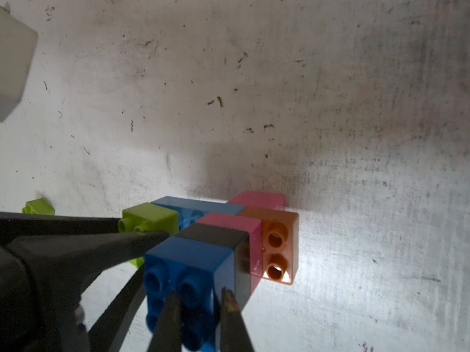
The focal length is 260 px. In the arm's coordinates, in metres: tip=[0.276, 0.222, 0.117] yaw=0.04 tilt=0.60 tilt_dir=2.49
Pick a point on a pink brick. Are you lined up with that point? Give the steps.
Pink brick: pixel (256, 198)
Spot straight below the gripper: (203, 309)
Offset right in the picture ≈ -0.011 m, after correcting for the viewing angle (in raw pixels, the point is right of the landing spot)
Offset up in the picture ≈ 0.016 m
Picture right, in the arm's axes = (cos(yaw), sin(yaw)) = (cos(0.04), sin(0.04)) = (0.999, 0.040)
Picture up, in the arm's axes = (-sin(yaw), cos(yaw)) = (-0.040, 0.999)
Move = offset right · picture right + offset up · picture up = -0.011 · (0.999, 0.040) + 0.016 · (-0.040, 0.999) = (-0.012, 0.016) m
New position = tip + move = (0.276, 0.222) + (-0.012, 0.016) = (0.264, 0.238) m
Distance to move = √((-0.012)² + 0.016²) = 0.02000 m
Lined up (within 0.02 m)? 0.02000 ≥ 0.02, so no
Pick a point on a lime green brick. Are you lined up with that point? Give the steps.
Lime green brick: pixel (145, 217)
Spot straight below the gripper: (203, 309)
Offset right in the picture ≈ -0.067 m
Offset up in the picture ≈ 0.010 m
Picture right, in the arm's axes = (cos(yaw), sin(yaw)) = (cos(0.04), sin(0.04)) = (0.999, 0.040)
Picture up, in the arm's axes = (-sin(yaw), cos(yaw)) = (-0.040, 0.999)
Move = offset right · picture right + offset up · picture up = -0.067 · (0.999, 0.040) + 0.010 · (-0.040, 0.999) = (-0.067, 0.007) m
New position = tip + move = (0.276, 0.222) + (-0.067, 0.007) = (0.209, 0.229) m
Distance to move = √((-0.067)² + 0.007²) = 0.067 m
Lined up (within 0.02 m)? 0.067 ≥ 0.02, so no
